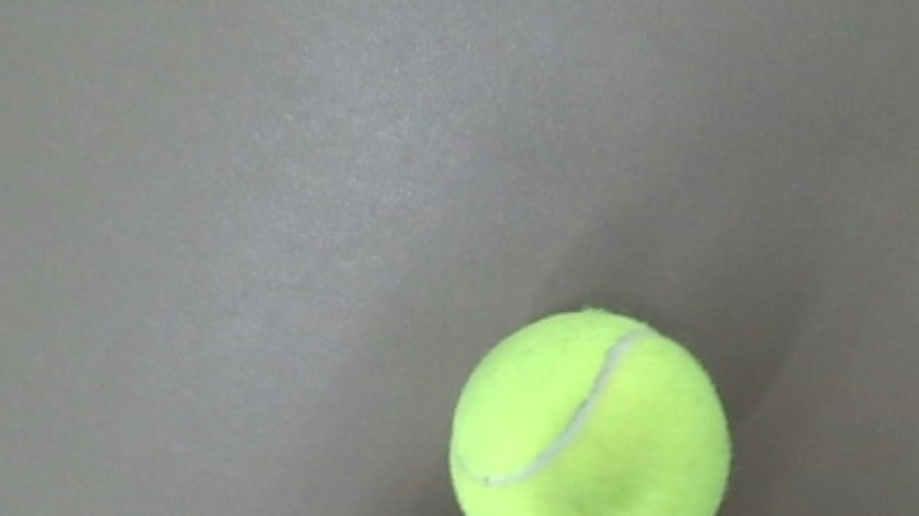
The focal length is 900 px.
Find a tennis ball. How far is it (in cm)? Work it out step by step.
Pixel: (591, 445)
Endpoints: (463, 389), (713, 514)
Size in the image = √((713 - 463)² + (514 - 389)²) = 280 px
True size ≈ 6.3 cm
Depth = focal length × true size / size in the image = 900 × 6.3 / 280 = 20.2 cm
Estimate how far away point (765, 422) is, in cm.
24.8
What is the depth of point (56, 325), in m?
0.242
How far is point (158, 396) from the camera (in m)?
0.244
